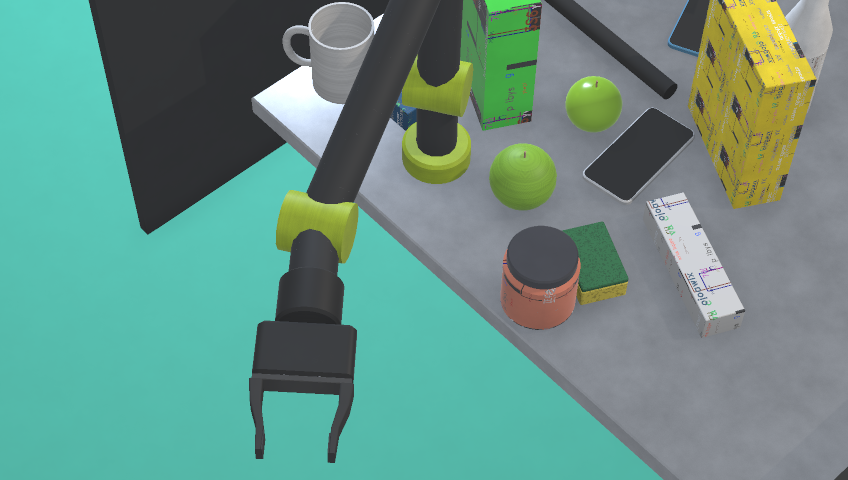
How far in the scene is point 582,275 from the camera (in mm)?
1826

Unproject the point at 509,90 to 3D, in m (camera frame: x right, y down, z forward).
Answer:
(0.105, -0.183, 1.948)

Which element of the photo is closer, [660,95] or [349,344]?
[349,344]

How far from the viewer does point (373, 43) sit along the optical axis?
5.443 ft

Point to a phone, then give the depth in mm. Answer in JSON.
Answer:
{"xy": [638, 156], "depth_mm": 1964}

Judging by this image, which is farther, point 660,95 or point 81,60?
point 81,60

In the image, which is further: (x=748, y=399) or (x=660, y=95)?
(x=660, y=95)

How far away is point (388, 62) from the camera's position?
164.5cm

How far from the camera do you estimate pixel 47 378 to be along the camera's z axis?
251.8 centimetres

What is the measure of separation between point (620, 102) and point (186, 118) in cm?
86.3

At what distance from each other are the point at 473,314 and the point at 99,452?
0.633m

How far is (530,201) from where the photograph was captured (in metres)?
1.881

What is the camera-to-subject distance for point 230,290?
2.621m

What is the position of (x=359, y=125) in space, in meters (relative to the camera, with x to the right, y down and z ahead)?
(-0.066, -0.118, 1.636)

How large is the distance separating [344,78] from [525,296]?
1.319 feet

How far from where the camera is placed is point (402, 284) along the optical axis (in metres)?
2.630

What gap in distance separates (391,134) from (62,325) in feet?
2.768

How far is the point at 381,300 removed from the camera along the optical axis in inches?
102.79

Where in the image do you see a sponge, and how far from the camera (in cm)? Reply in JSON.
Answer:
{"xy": [597, 264], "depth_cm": 183.6}
